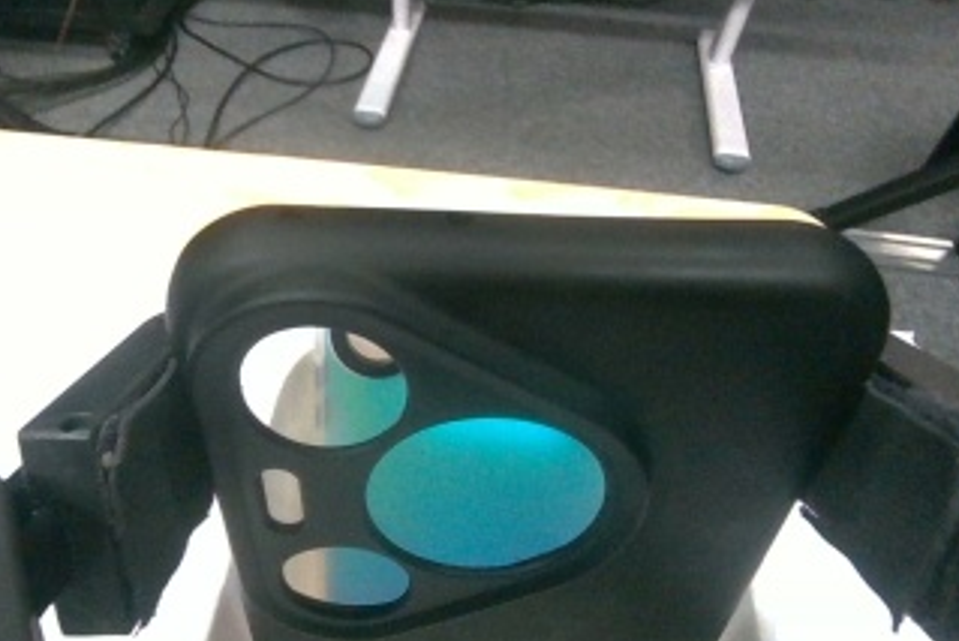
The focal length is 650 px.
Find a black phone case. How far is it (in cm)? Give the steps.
Location: (518, 437)
Endpoints: (205, 434), (834, 434)
Size in pixels = 834 − 205 = 629 px
Actual size ≈ 7.5 cm
Depth = focal length × actual size ÷ size in pixels = 650 × 7.5 ÷ 629 = 7.8 cm
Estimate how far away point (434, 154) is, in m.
1.332
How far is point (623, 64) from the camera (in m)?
1.551
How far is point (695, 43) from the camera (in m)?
1.614
